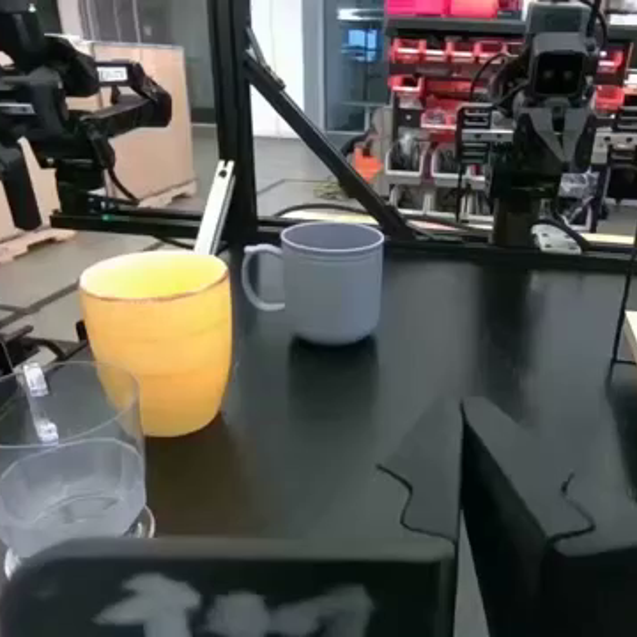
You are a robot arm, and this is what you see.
Prompt: If you walked around to the far side and faced the camera, would the orange mug seen at (156, 301) be on your right or left relative to the blue-grey mug seen at (330, 253)?
Response: Right.

Prompt: If the picture were reflected across its vertical centre line, is the blue-grey mug seen at (330, 253) then to the right or left of the orange mug seen at (156, 301)?
Response: Left.

